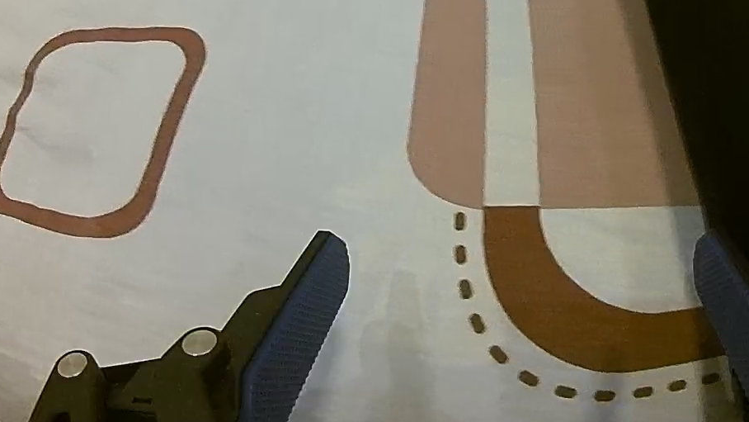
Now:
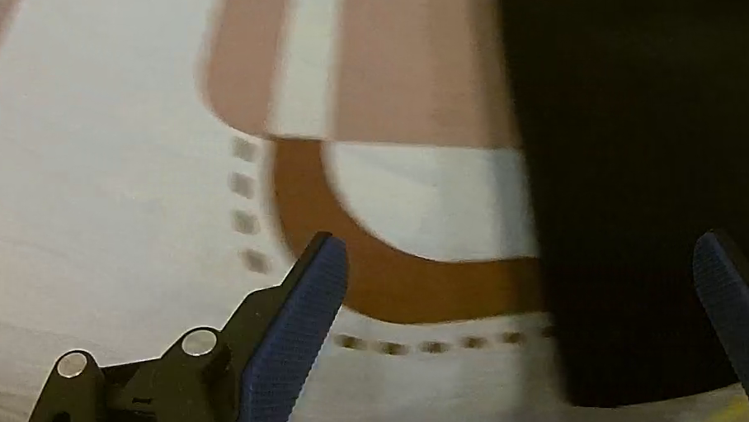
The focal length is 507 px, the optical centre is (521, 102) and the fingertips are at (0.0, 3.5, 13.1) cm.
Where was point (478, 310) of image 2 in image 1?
[680, 355]
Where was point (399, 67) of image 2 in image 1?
[597, 134]
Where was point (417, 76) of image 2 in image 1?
[614, 141]
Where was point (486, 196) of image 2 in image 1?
[680, 250]
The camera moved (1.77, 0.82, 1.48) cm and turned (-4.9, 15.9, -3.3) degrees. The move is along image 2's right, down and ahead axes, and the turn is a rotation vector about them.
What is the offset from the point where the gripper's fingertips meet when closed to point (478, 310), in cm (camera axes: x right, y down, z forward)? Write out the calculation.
Same point in image 1: (680, 355)
Lens distortion: too large to triangulate
Depth by eye ≈ 14.1 cm
Right of the camera ≈ -1.3 cm
Down from the camera ≈ 6.2 cm
From the fingertips = (right, down, depth) - fingertips = (-1.3, 6.2, 14.1) - (0.0, 3.5, 13.1) = (-1.3, 2.7, 1.0) cm
Would closing now pinch that exact spot? no
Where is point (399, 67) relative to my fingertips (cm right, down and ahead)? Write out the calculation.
Same point in image 1: (597, 134)
Lens distortion: small
Without the rotation = (597, 134) rotated by (4.9, -15.9, 3.3) degrees = (455, 91)
Disparity in x = 455 - 399 = 56 px
Pixels from centre = 455 - 521 = -66 px
Depth = (focal length * move right - pixels from centre * move ahead) / disparity = (507 * 1.77 - (-66) * 1.48) / 56 = (897.39 - (-97.68)) / 56 = 995.07 / 56 = 17.8 cm
Right of the camera = (x - centre x) * depth / focal length = (399 - 521) * 17.8 / 507 = -4.3 cm
Down from the camera = (y - centre y) * depth / focal length = (67 - 102) * 17.8 / 507 = -1.2 cm
From the fingertips = (right, down, depth) - fingertips = (-4.3, -1.2, 17.8) - (0.0, 3.5, 13.1) = (-4.3, -4.7, 4.7) cm
Would closing now pinch that exact spot? no
